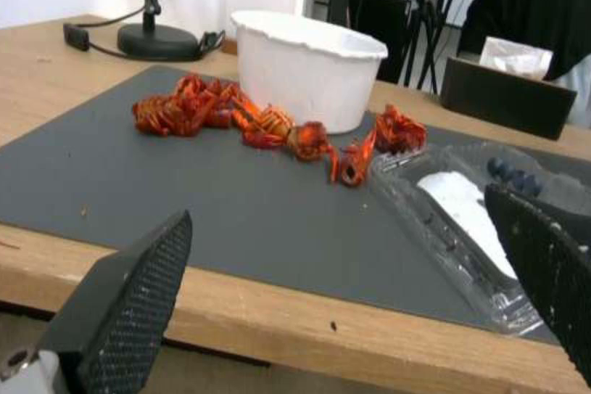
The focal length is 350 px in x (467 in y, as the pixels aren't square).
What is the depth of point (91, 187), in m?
0.29
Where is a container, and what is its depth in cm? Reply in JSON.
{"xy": [312, 68], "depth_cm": 43.3}
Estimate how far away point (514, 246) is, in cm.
10.4
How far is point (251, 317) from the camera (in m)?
0.22
